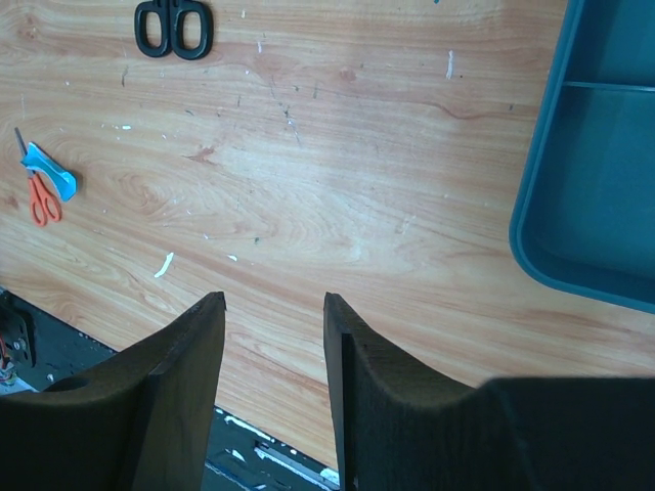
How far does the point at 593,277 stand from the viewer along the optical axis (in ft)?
0.629

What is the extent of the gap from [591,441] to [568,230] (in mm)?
193

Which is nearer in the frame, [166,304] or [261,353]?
[261,353]

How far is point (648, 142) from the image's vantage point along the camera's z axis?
0.597 feet

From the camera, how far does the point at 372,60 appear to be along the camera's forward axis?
21.9 centimetres

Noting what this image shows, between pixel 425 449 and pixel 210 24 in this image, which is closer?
pixel 425 449

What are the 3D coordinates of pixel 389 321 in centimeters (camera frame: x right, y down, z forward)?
(3.5, 4.4, 25.8)

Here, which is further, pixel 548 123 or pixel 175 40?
pixel 175 40

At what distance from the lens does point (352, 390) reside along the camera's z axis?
0.080 metres

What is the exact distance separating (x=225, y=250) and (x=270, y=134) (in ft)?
0.292

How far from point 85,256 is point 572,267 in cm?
37.0

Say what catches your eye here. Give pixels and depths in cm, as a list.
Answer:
- teal divided tray (638, 153): 18.4 cm

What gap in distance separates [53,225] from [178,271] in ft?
0.520

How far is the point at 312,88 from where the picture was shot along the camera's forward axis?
23.7 cm

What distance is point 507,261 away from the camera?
21.9 cm

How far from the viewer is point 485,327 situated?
9.20 inches

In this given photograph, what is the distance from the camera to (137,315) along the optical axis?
36.8 cm

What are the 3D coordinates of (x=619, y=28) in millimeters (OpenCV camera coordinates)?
(110, -83, 175)
